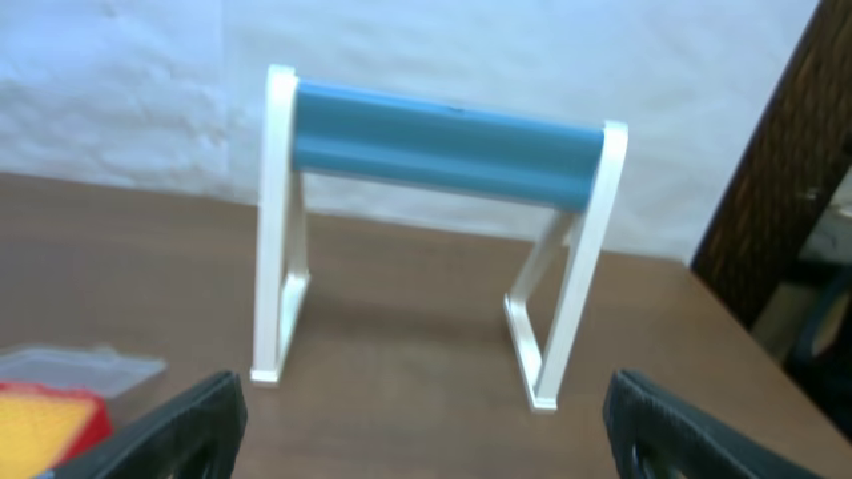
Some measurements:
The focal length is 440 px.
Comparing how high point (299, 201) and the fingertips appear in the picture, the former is higher.
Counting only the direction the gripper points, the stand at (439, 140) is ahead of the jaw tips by 28.4cm.
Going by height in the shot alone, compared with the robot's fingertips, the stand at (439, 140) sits higher.
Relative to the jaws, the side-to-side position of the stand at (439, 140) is 0.8cm right.
